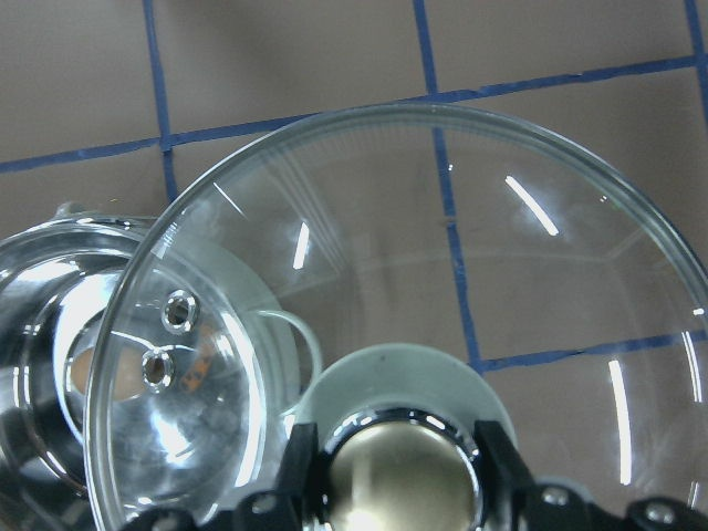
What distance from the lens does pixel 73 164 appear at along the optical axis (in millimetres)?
459

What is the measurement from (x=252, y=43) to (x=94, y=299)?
0.26m

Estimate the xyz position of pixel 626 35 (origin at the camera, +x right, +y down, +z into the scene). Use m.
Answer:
(0.231, -0.197, 0.443)

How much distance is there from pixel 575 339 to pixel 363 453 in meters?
0.36

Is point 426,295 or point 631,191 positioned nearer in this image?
point 631,191

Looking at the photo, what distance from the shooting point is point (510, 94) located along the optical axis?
0.45 m

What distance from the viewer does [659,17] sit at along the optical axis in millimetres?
442

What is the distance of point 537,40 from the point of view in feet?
1.46

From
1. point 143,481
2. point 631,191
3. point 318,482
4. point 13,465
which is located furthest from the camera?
point 13,465

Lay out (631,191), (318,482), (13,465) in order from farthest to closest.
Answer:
(13,465) > (631,191) > (318,482)

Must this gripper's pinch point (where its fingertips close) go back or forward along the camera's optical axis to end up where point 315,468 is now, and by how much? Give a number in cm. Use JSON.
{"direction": "back", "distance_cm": 2.5}

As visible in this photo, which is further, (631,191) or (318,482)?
(631,191)

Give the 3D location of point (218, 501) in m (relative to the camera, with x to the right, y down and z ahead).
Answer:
(-0.063, 0.105, 0.225)

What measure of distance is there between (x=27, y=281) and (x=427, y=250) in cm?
31.0

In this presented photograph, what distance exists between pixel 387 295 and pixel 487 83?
20.5 cm

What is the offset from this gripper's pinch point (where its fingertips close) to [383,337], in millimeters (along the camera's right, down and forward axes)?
(9, 6, 283)

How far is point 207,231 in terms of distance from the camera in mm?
211

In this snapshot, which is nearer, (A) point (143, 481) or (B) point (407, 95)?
(A) point (143, 481)

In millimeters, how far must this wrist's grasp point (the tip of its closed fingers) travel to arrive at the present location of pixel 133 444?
115

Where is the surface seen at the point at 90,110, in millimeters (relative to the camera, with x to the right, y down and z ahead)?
(-244, -137, 459)

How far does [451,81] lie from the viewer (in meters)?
0.45

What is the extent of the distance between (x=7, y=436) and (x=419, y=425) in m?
0.41

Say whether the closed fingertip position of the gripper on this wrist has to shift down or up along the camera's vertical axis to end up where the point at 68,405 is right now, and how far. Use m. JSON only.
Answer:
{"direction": "down", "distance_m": 0.057}

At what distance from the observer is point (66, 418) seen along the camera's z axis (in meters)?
0.42

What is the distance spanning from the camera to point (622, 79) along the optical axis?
17.40 inches

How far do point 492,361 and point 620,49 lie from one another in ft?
0.96

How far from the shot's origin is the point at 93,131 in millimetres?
459
